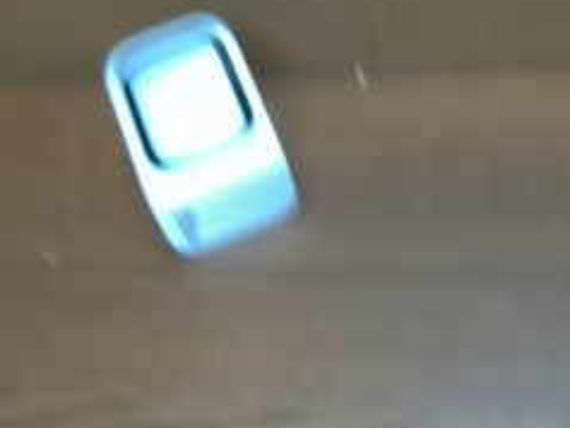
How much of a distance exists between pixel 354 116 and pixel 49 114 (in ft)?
0.806

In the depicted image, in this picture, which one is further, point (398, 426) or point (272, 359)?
point (272, 359)

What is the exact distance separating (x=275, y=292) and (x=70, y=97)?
252mm

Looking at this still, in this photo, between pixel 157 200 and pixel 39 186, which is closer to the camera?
pixel 157 200

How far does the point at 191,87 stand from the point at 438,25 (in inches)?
6.97

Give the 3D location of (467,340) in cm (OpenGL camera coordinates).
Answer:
(10.4, -7.1, -45.6)

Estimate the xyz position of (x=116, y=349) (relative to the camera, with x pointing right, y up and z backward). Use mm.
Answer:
(-106, -84, -495)

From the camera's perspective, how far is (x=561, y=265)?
18.46 inches

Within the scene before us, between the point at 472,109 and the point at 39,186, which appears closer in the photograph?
the point at 472,109

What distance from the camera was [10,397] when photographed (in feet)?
1.613

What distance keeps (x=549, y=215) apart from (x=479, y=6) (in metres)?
0.144

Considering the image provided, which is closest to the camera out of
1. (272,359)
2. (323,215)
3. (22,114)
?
(272,359)

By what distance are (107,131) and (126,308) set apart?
0.155 metres

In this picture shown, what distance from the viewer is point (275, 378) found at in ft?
1.528

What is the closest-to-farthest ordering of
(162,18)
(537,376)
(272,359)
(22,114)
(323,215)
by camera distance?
(537,376) < (272,359) < (323,215) < (162,18) < (22,114)

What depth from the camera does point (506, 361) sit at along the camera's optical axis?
44.6 centimetres

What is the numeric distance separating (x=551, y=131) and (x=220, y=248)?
23.3cm

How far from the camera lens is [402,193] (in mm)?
515

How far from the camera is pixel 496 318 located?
1.510ft

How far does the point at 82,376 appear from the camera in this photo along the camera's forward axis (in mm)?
490

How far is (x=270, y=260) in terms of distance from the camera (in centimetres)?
50.7

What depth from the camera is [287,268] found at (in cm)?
50.3

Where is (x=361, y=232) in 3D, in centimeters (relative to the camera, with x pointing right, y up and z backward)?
(4.9, -1.1, -50.6)
